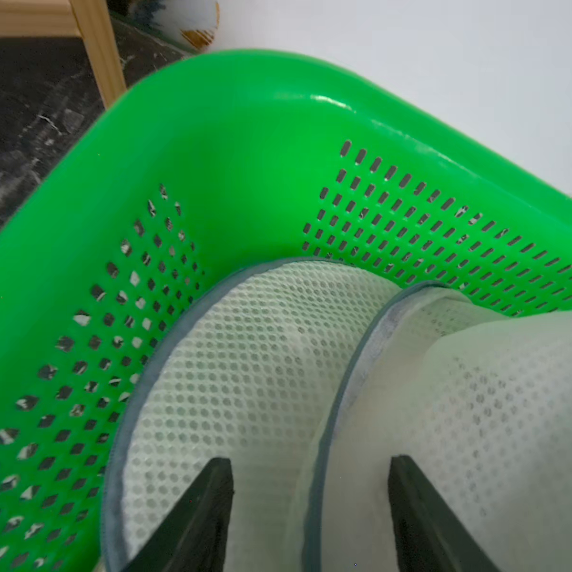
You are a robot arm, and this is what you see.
Give the horizontal offset in the image from the fingertips to the green perforated plastic basket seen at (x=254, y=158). (in centimeters) No need to be exact.
=> 3 cm left
How much reach is still needed along the approach axis to get level with the green perforated plastic basket? (in centimeters) No need to be exact.
=> 9 cm
From what the wrist cam shows, up or down to be dead-on the green perforated plastic basket?
=> up
